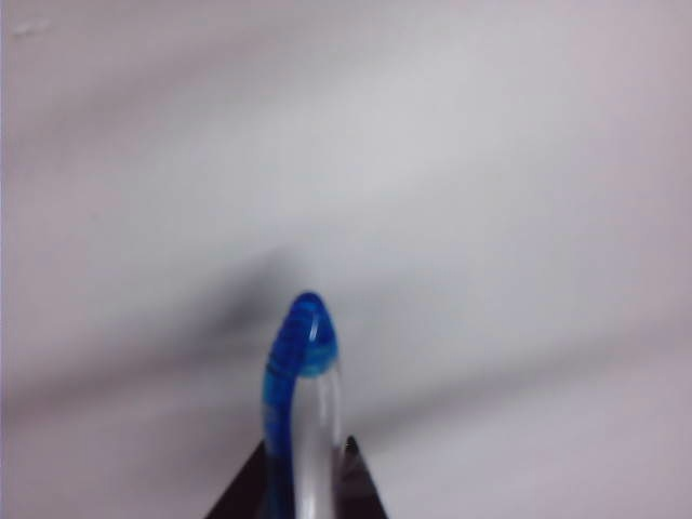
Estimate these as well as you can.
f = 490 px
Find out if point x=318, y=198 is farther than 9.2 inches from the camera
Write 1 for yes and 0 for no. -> 0
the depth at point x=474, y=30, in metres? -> Somewhere near 0.09 metres.
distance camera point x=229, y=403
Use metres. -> Point x=229, y=403 sits about 0.12 metres away.
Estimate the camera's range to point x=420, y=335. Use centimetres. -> The depth is 12 centimetres.
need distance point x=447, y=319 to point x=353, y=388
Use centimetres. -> Somewhere around 3 centimetres.
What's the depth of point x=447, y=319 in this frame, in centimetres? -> About 12 centimetres.
